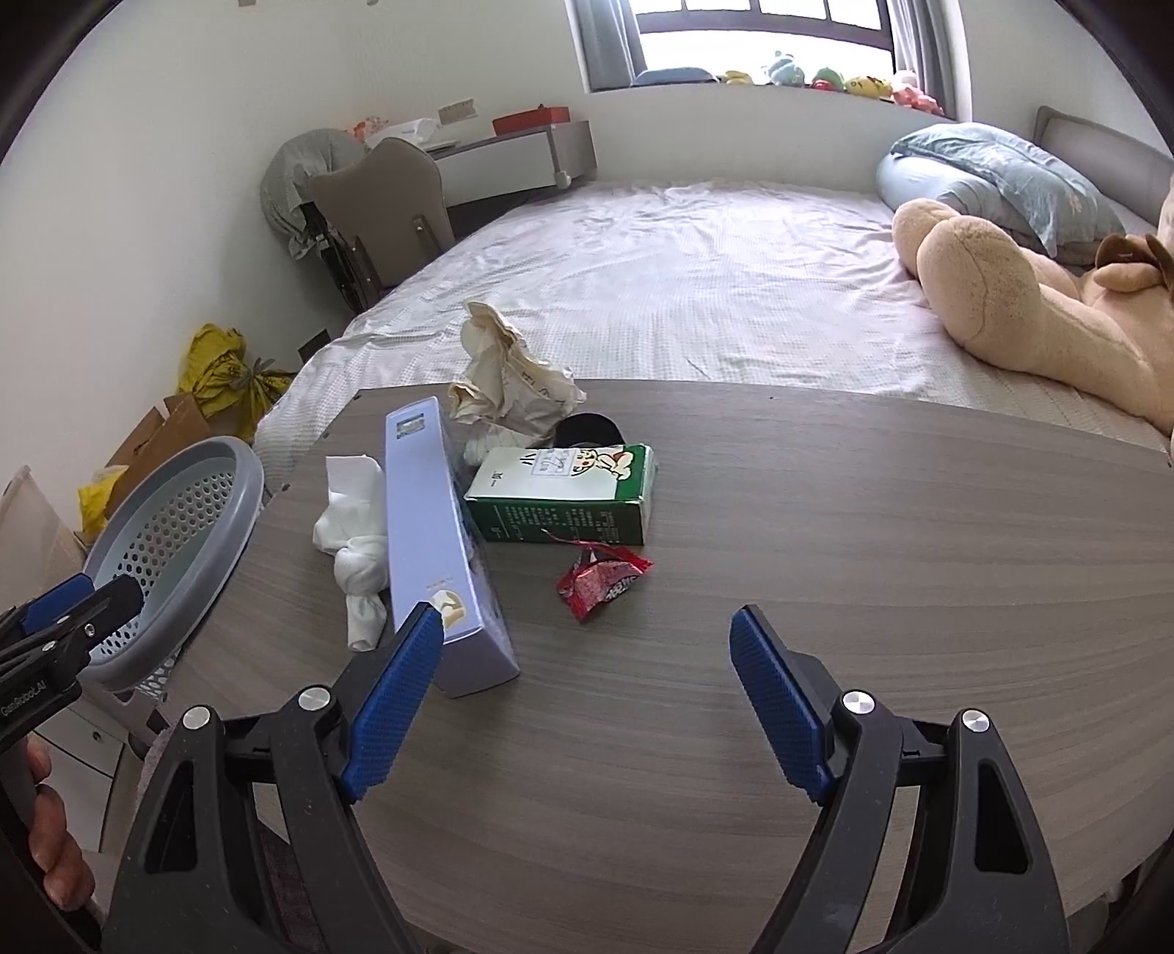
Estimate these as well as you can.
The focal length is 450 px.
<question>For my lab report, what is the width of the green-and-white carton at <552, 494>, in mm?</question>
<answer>About 42 mm.</answer>
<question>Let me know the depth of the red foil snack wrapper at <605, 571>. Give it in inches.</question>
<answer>About 7.0 in.</answer>
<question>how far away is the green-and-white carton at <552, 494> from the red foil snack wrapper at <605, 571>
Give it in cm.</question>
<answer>About 4.0 cm.</answer>
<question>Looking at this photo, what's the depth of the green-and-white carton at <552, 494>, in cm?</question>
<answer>About 19.0 cm.</answer>
